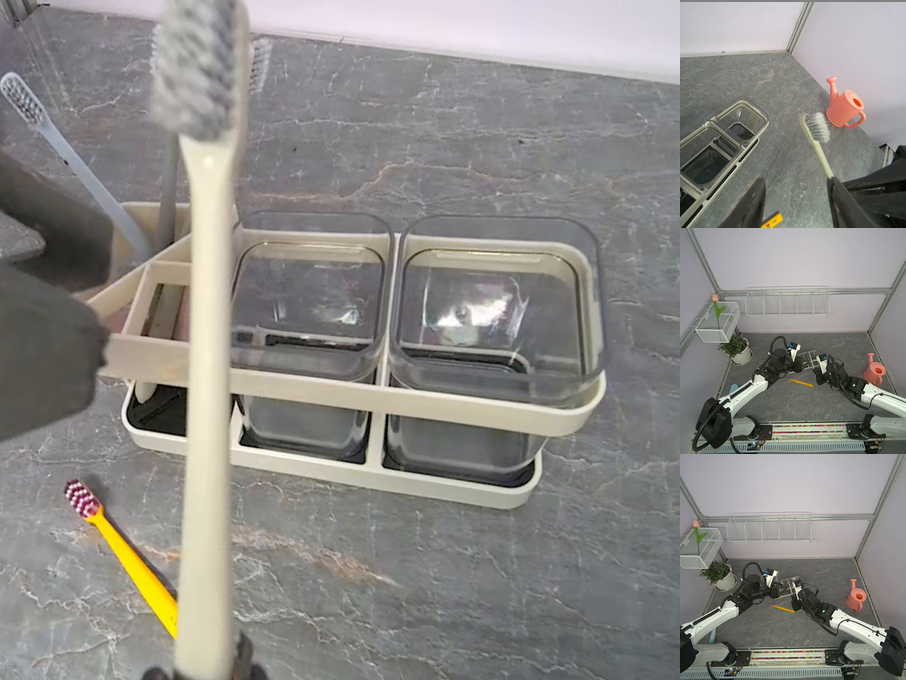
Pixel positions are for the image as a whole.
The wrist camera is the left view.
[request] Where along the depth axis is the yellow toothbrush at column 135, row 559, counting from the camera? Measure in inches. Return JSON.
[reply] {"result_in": 11.2}
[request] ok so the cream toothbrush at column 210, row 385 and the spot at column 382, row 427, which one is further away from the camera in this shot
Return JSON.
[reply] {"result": "spot at column 382, row 427"}
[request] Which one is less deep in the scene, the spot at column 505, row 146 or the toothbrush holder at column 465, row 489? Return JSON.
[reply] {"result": "toothbrush holder at column 465, row 489"}
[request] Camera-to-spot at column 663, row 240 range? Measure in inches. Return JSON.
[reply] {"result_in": 16.4}
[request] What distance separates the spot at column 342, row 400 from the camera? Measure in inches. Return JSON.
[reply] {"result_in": 9.8}
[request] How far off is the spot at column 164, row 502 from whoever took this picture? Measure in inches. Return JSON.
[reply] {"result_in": 12.2}
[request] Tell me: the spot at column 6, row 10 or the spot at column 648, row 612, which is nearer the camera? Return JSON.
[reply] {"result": "spot at column 648, row 612"}
